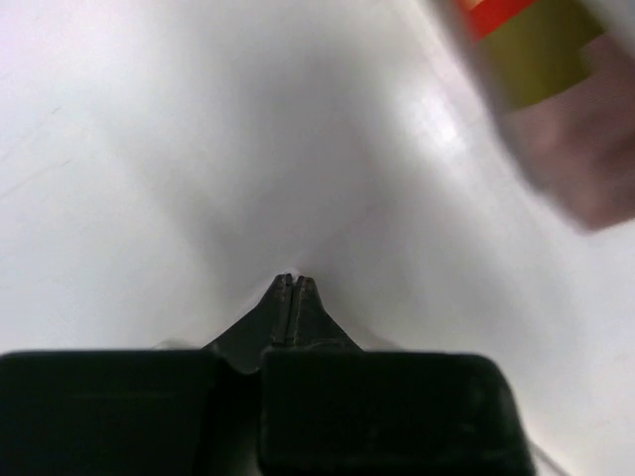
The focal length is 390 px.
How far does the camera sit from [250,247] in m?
0.15

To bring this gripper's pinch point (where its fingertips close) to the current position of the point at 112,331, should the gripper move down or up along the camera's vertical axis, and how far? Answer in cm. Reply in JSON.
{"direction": "down", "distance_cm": 2.5}

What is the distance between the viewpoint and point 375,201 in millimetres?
137

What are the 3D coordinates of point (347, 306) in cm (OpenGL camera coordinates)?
(1.5, -2.6, -15.6)

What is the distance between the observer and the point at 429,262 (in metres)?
0.14

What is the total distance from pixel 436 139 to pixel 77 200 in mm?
138

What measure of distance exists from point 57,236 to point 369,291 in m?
0.13

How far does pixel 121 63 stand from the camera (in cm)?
13.1

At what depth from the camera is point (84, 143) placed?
14.5 cm

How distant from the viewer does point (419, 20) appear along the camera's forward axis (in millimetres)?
113

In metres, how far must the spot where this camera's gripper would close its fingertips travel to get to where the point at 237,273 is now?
0.03

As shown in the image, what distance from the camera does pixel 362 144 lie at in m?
0.13

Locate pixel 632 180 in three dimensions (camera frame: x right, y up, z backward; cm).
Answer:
(8.0, 1.5, -9.6)

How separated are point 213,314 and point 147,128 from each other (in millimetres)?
79

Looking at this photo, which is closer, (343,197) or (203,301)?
(343,197)

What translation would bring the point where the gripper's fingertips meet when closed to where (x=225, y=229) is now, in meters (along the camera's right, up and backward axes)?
(-0.027, 0.021, -0.001)

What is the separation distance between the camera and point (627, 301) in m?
0.14

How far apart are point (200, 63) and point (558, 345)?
0.17 metres

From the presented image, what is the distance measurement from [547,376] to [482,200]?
0.08 m

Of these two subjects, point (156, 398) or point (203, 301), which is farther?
point (203, 301)

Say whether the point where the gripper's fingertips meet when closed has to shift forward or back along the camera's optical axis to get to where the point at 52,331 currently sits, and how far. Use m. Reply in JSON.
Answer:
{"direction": "forward", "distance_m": 0.037}

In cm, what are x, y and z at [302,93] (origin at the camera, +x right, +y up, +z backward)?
(-0.3, 4.8, -12.7)

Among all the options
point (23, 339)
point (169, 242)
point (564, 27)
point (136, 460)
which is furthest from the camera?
point (23, 339)

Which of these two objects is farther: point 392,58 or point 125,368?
point 392,58

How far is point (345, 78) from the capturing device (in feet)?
0.40

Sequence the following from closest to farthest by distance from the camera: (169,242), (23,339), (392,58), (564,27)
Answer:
1. (564,27)
2. (392,58)
3. (169,242)
4. (23,339)
